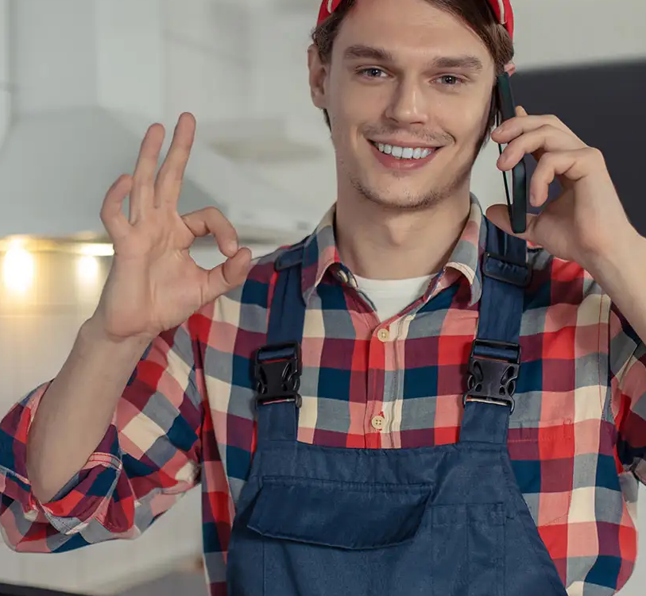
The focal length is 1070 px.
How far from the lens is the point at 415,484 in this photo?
3.52 ft

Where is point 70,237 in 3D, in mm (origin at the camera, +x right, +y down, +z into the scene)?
(-446, -107, 1913)

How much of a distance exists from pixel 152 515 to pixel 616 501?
523mm

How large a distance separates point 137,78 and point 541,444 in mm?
1343

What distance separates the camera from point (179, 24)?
8.69ft

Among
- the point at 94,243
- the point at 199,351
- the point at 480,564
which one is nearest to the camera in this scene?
the point at 480,564

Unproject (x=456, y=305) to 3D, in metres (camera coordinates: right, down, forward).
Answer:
(0.15, 0.01, 1.17)

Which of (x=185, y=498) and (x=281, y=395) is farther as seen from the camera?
(x=185, y=498)

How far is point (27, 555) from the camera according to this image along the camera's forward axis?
212 cm

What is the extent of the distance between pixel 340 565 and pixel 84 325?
35 centimetres

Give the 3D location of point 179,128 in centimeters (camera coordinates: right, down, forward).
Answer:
(-14, -17, 109)

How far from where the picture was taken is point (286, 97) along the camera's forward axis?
2898 mm

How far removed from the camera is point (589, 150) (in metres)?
1.01

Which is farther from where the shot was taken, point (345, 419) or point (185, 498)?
point (185, 498)

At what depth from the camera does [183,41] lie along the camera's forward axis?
8.72ft

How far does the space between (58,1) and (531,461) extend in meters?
1.43

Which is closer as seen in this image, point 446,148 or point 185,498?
point 446,148

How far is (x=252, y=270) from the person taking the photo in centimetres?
128

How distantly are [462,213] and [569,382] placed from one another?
0.25m

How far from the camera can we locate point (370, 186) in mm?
1149

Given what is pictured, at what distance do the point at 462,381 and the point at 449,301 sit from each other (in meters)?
0.10

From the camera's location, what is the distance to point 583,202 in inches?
39.1

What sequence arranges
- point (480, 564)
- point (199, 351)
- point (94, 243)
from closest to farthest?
point (480, 564) < point (199, 351) < point (94, 243)
